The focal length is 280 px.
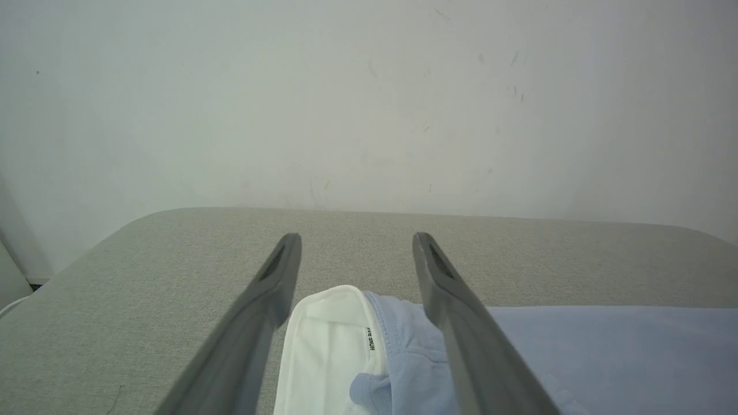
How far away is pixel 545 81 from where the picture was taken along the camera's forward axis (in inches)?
20.92

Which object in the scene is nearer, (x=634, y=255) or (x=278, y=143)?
(x=634, y=255)

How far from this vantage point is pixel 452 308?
6.9cm

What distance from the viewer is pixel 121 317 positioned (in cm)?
26.6

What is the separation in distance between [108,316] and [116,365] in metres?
0.07

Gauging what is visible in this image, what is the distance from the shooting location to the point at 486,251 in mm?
360

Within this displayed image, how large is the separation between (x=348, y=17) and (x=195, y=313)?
1.587 ft

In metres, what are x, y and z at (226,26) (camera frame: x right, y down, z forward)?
(-0.240, -0.298, 0.477)

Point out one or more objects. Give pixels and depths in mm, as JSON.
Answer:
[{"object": "collar", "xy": [328, 346], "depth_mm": 235}, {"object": "blue cloth", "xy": [605, 357], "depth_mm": 221}]

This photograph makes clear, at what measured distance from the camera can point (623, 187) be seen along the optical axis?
2.129 ft

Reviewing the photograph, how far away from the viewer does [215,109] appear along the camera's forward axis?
1.809ft

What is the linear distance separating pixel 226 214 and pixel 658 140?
2.936 ft

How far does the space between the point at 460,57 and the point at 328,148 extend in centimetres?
30.2

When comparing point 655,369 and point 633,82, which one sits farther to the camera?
point 633,82

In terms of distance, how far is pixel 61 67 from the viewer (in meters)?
0.50

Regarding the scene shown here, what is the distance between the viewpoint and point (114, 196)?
2.124 feet

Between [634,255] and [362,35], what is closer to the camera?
[634,255]

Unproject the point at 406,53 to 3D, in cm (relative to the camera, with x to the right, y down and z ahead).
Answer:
(7.2, -26.2, 50.4)
